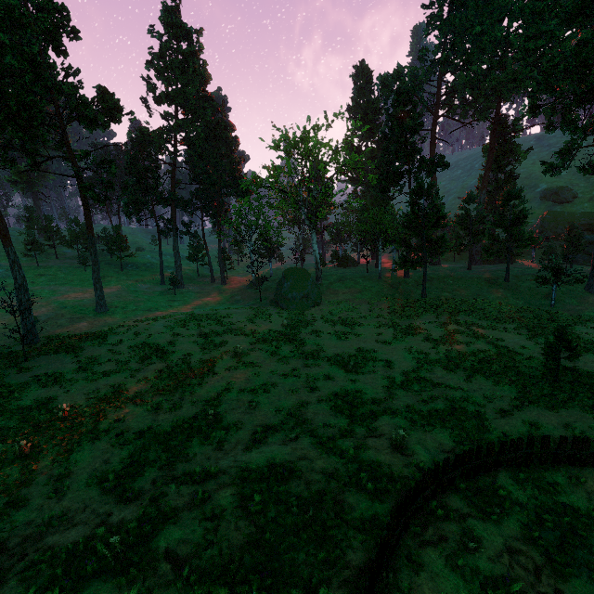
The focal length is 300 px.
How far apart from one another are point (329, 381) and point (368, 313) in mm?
17017

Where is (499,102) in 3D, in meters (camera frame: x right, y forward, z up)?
(31.52, 46.16, 30.22)

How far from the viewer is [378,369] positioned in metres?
21.0

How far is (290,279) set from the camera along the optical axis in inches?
1613

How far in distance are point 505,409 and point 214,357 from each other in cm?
1878

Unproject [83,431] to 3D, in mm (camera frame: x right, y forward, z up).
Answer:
(-10585, 14695, -6636)

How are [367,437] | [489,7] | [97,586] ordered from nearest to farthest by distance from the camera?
[97,586]
[367,437]
[489,7]

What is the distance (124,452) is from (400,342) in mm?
20992

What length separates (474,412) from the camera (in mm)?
15039

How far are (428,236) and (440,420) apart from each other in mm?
28534

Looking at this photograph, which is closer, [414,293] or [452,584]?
[452,584]

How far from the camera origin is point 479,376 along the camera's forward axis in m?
19.2

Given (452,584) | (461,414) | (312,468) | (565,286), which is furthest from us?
(565,286)

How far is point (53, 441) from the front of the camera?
1398cm

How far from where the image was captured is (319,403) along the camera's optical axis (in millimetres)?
16797

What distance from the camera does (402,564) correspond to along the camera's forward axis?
772cm

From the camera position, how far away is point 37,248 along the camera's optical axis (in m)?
51.1

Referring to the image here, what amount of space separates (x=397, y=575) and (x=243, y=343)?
20.1 m

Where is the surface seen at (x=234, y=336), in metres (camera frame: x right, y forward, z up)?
(-5.88, 27.88, -3.70)

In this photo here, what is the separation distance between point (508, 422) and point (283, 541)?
40.2 ft

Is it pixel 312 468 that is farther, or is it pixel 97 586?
pixel 312 468

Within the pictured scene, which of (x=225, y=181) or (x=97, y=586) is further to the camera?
(x=225, y=181)

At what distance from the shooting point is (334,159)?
37469 millimetres
